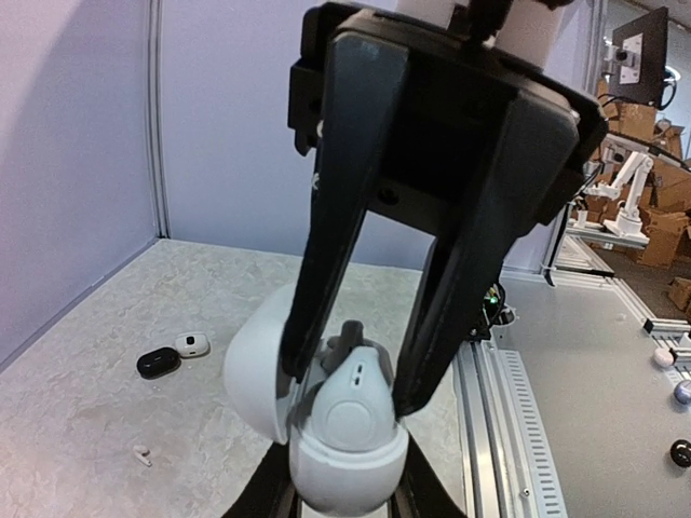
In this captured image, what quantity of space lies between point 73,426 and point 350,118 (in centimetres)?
52.4

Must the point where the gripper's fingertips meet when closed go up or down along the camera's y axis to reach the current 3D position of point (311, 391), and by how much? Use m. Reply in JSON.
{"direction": "up", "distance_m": 0.022}

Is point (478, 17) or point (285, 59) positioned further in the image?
point (285, 59)

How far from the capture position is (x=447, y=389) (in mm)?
496

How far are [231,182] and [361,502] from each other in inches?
34.83

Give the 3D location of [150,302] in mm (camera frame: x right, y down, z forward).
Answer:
(-365, 94, 632)

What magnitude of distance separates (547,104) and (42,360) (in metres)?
0.69

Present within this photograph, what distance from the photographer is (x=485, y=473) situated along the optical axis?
1.191ft

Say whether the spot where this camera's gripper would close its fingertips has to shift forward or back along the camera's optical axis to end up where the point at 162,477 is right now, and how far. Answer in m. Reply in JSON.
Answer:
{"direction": "forward", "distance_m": 0.237}

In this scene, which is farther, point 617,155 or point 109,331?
point 617,155

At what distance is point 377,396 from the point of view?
0.07 meters

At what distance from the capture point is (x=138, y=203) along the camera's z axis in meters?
0.83

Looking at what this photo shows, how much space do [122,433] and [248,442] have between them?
16.7 cm

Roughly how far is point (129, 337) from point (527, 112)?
0.64m

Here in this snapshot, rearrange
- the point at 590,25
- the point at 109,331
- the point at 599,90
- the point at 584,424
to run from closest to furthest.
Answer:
the point at 584,424
the point at 109,331
the point at 590,25
the point at 599,90

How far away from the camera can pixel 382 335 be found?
60.7 centimetres

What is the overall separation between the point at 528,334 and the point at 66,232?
925 millimetres

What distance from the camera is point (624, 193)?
1101 millimetres

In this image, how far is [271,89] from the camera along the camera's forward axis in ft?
2.50

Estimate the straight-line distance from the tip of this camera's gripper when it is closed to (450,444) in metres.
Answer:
0.39

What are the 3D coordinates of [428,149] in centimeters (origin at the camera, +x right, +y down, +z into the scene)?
(2.7, -3.2, 10.9)

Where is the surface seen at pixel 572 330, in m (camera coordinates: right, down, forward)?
(0.464, 0.156, 0.628)

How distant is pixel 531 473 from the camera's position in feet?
1.17

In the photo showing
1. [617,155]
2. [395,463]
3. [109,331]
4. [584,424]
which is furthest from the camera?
[617,155]

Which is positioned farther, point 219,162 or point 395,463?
point 219,162

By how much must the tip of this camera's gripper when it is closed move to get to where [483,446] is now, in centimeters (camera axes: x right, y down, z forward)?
(17.9, 19.3, 30.7)

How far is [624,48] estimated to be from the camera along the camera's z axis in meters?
0.57
